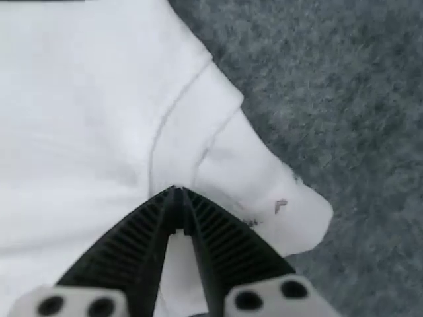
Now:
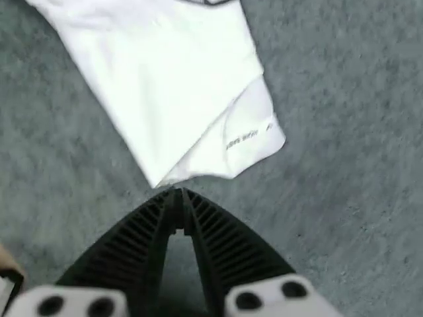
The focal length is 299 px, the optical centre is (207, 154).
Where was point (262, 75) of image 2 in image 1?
[239, 116]
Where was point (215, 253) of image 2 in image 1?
on the gripper
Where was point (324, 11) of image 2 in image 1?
out of view
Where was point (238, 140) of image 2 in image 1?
hidden
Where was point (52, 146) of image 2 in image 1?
out of view
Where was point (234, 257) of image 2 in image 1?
on the gripper
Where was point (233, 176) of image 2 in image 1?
hidden
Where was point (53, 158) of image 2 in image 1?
out of view
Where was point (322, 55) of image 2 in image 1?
[350, 47]
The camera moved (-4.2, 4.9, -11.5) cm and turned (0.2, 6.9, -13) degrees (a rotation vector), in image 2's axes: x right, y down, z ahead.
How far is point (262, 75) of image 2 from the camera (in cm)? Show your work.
Same point in image 1: (239, 116)
Lens distortion: small
Corrected for the turn = (239, 116) rotated by (-0.2, -6.9, 13) degrees = (211, 121)
Disparity in x = 211 - 262 = -51 px
Pixels from centre = 211 - 207 = 4 px
Depth = (focal length · move right - pixels from centre · move ahead) / disparity = (299 · (-4.2) - 4 · (-11.5)) / (-51) = (-1255.8 - (-46)) / (-51) = -1209.8 / (-51) = 23.7 cm
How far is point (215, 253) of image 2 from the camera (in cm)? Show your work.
Same point in image 1: it moves with the camera, so can't triangulate
Depth ≈ 9.3 cm
